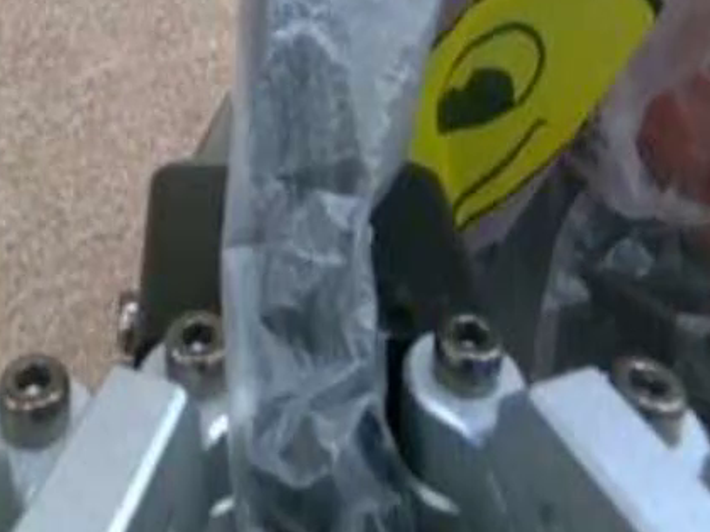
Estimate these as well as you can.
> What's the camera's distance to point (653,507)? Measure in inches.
3.1 in from the camera.
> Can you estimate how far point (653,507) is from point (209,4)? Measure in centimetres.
Roughly 28.4 cm.
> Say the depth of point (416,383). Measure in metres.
0.100 m from the camera.
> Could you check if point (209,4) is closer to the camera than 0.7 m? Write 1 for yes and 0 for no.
1
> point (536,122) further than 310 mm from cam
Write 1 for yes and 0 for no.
0
